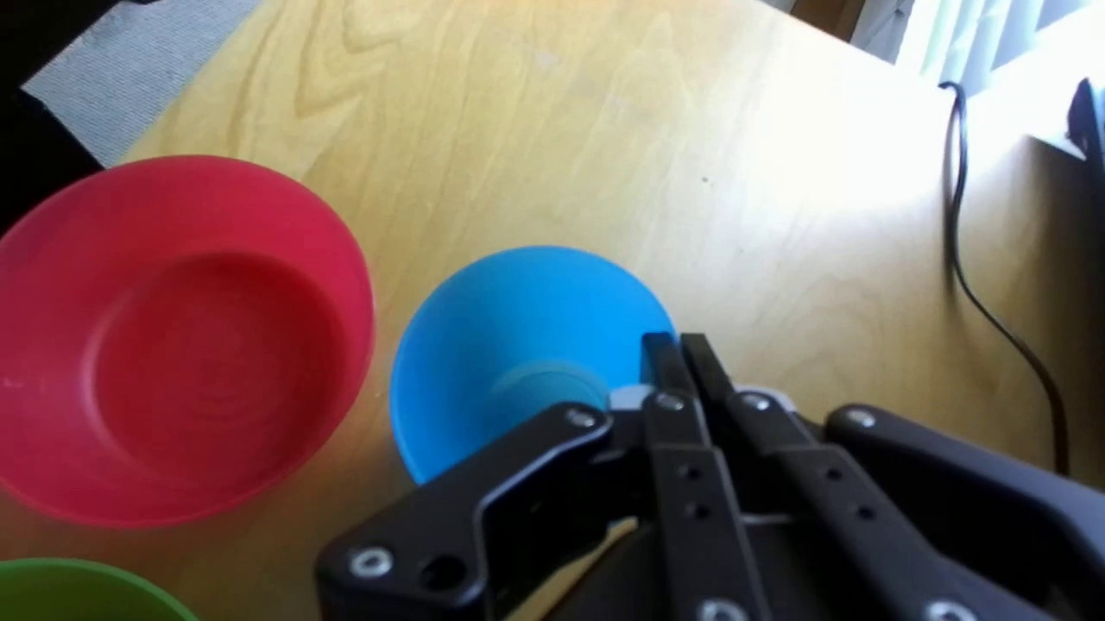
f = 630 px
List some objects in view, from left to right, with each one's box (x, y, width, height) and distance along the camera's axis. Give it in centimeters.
red bowl: [0, 156, 374, 371]; 23.6 cm
blue cup: [390, 247, 283, 237]; 18.0 cm
black cable: [939, 81, 131, 395]; 27.6 cm

